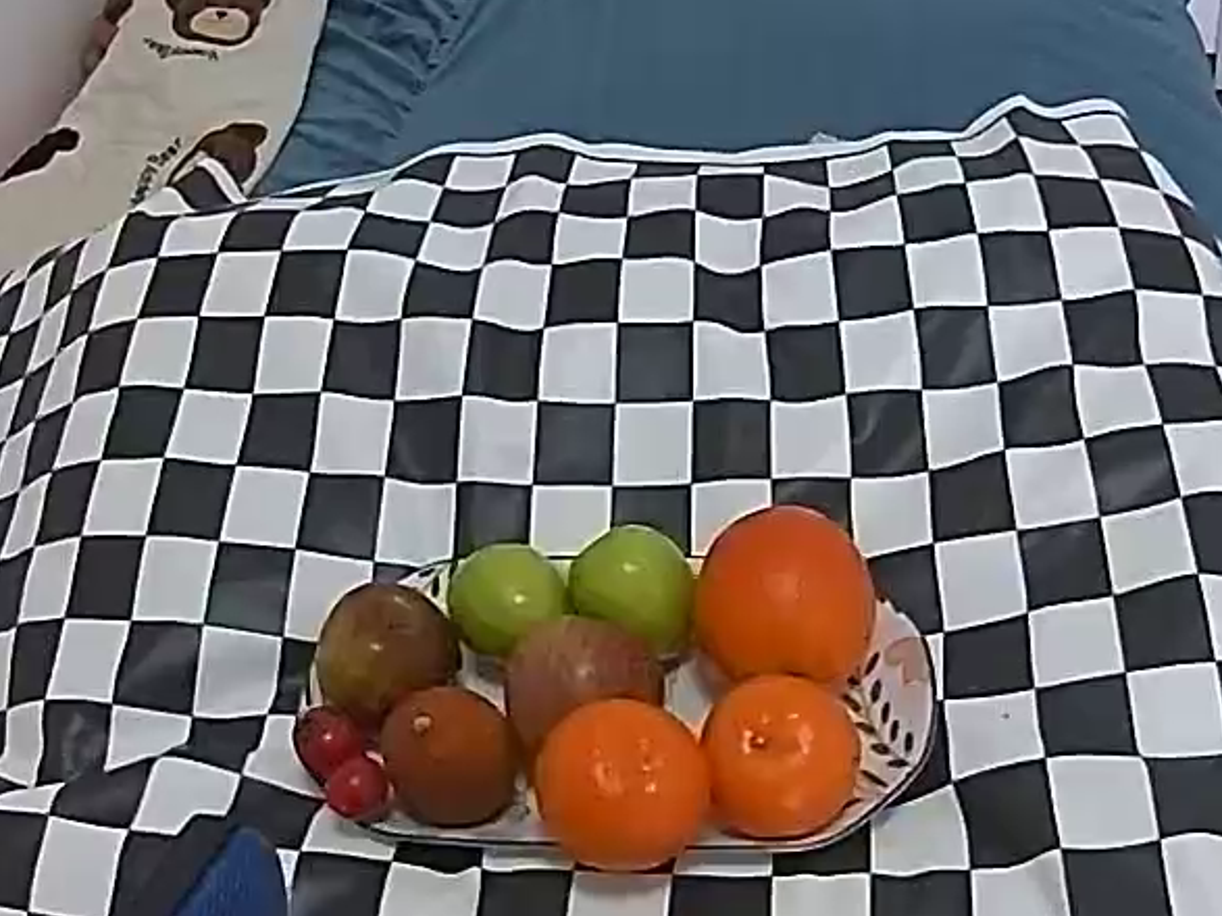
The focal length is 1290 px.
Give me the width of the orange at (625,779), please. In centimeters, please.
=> 6 centimeters
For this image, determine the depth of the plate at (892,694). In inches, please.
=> 21 inches
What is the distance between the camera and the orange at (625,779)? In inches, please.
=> 18 inches
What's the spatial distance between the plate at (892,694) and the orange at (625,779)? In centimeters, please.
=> 14 centimeters
